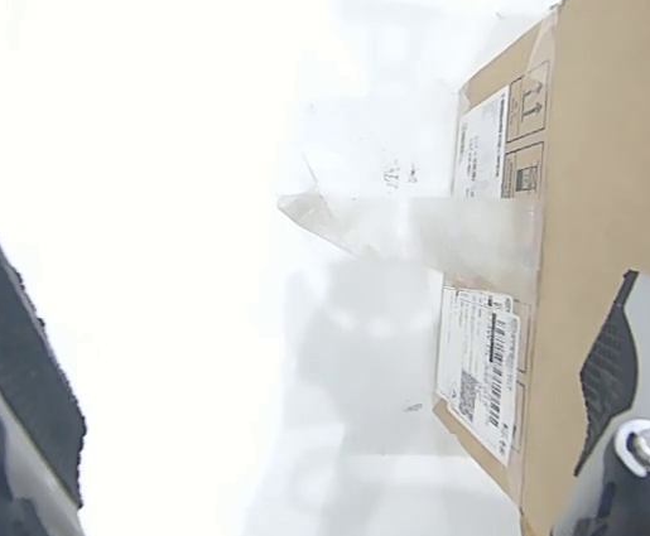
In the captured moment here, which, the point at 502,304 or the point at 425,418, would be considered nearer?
the point at 502,304

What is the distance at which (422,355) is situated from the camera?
437 millimetres

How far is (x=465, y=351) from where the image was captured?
0.374m

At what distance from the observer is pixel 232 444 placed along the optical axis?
1.410ft

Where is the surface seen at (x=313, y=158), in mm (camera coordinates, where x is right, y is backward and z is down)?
(-8, -421, -77)

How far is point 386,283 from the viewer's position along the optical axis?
0.431 meters

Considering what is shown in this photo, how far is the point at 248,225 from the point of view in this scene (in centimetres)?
42.0

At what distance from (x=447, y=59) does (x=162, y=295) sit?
0.857 ft

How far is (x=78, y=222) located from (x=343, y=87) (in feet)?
0.678

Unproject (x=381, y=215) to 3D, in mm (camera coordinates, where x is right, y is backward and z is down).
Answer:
(40, -427, -38)

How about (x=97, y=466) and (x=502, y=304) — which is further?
(x=97, y=466)

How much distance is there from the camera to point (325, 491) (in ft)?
1.436

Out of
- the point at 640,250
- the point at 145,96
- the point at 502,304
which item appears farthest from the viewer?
the point at 145,96

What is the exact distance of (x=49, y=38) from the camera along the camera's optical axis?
0.401 m

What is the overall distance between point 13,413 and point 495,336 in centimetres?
26.9

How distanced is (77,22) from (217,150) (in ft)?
0.427

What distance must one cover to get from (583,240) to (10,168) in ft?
1.216

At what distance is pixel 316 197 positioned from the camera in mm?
423

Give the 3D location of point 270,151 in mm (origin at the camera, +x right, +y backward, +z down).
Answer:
(-38, -418, -81)

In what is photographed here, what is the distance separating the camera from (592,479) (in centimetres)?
8.6

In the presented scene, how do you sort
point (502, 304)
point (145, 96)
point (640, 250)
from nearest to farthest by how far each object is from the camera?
point (640, 250)
point (502, 304)
point (145, 96)

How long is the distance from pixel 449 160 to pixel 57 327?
0.299 metres

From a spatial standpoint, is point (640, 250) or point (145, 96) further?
point (145, 96)
